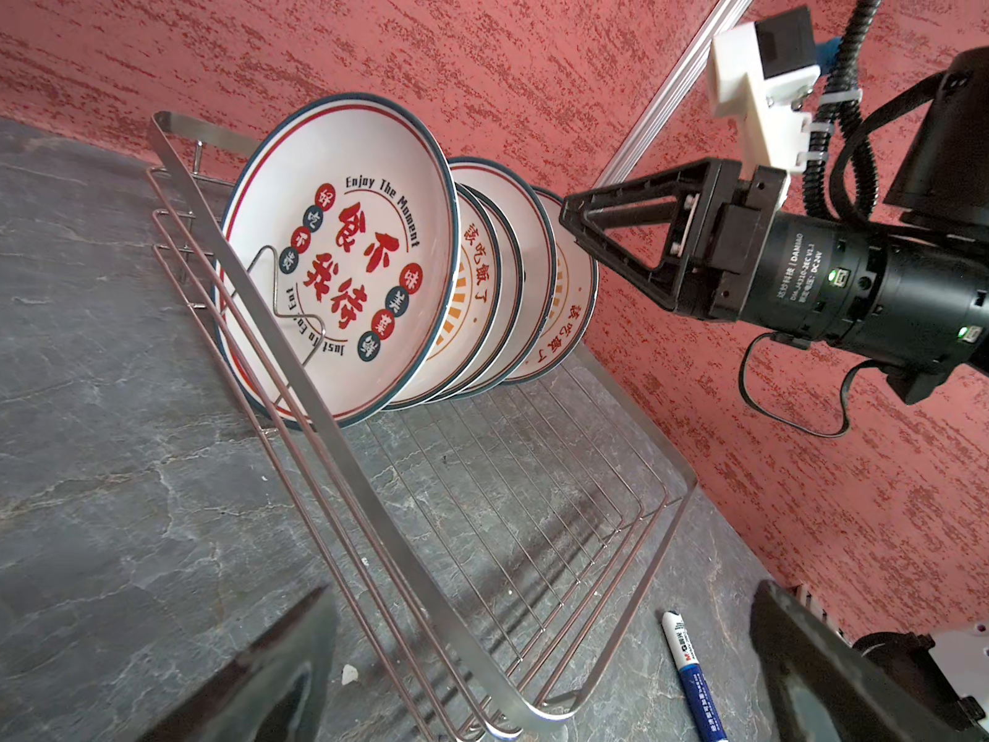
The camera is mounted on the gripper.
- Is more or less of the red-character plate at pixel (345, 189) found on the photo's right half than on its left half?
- Less
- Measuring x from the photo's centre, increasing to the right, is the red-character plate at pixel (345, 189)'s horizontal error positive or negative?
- Negative
